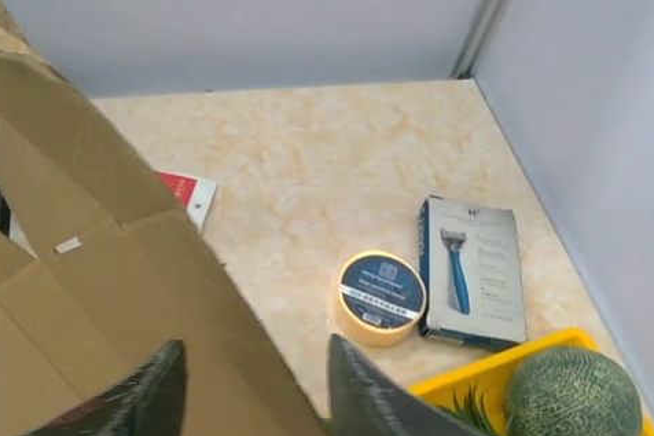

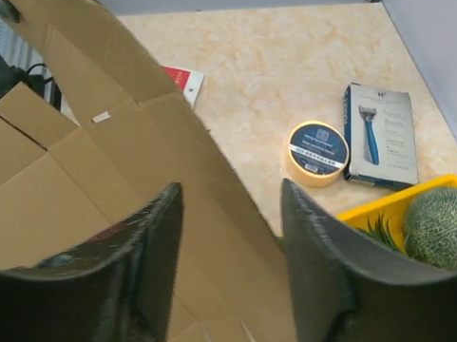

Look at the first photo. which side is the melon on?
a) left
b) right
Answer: b) right
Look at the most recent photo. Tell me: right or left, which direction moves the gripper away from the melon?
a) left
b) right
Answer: a) left
